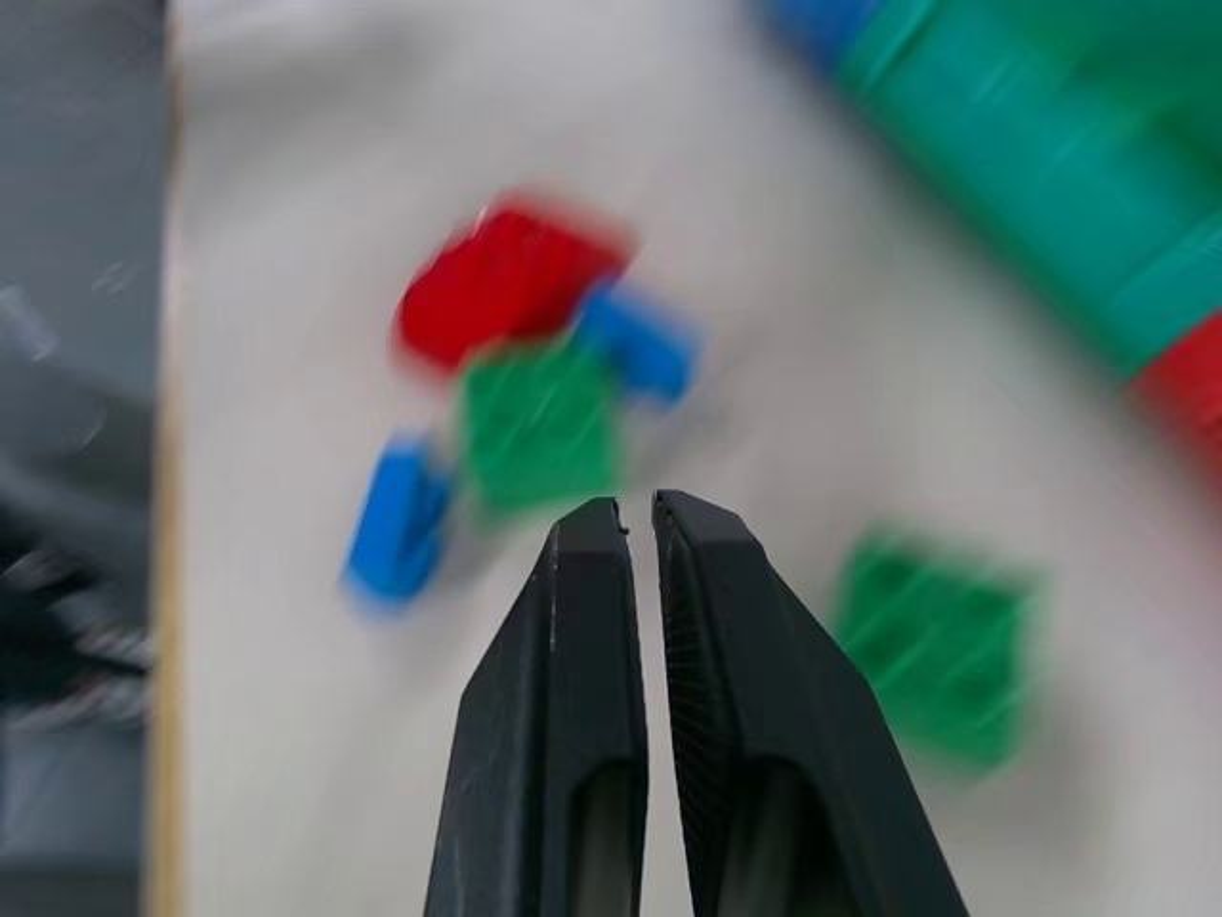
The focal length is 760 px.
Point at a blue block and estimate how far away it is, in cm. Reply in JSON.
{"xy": [652, 348], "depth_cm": 17.7}
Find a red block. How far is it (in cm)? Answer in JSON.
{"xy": [510, 277], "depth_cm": 18.4}
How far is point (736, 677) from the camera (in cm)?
6.4
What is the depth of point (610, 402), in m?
0.163
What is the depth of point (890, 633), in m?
0.137
